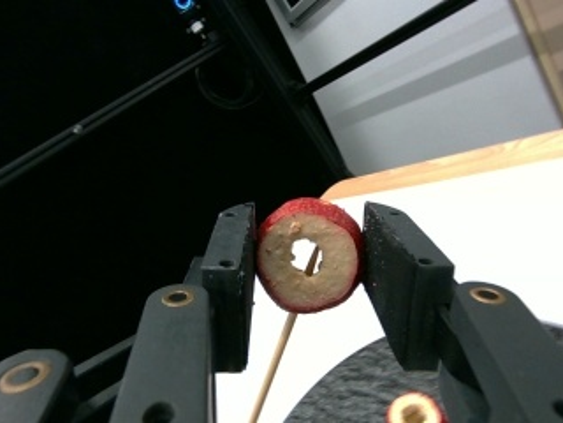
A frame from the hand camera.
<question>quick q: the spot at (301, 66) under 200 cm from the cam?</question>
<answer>yes</answer>
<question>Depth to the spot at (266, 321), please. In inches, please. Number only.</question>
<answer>15</answer>
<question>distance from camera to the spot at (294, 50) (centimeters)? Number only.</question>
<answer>168</answer>
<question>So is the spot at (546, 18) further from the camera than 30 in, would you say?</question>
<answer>yes</answer>
